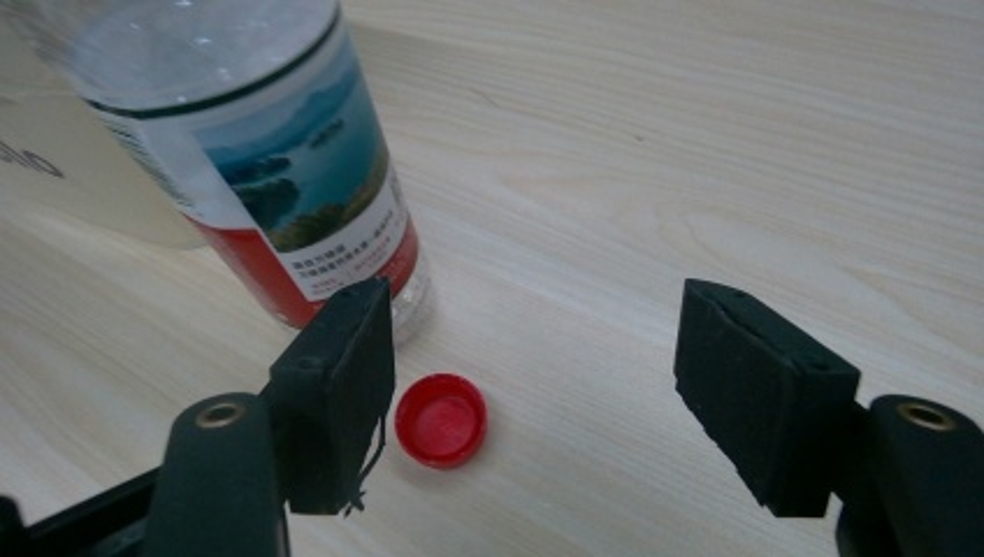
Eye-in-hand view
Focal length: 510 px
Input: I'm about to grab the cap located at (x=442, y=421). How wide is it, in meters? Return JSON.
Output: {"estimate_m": 0.032}
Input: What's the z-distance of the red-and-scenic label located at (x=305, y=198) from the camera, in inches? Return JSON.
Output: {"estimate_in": 5.0}
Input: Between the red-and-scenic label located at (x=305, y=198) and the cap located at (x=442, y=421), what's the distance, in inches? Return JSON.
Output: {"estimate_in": 3.8}
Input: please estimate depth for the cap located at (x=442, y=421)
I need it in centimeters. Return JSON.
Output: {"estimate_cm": 18.3}
